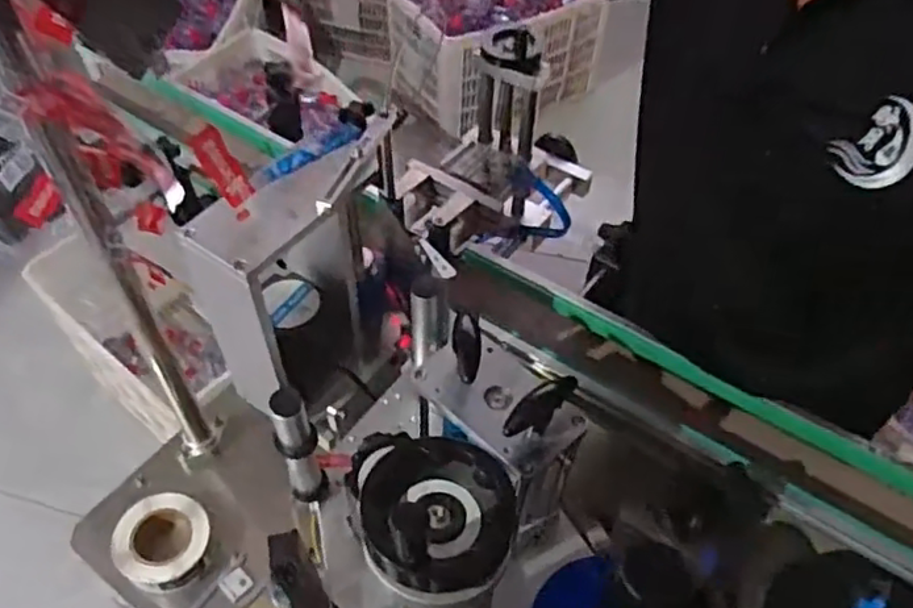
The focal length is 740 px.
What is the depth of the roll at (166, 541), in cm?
99.2
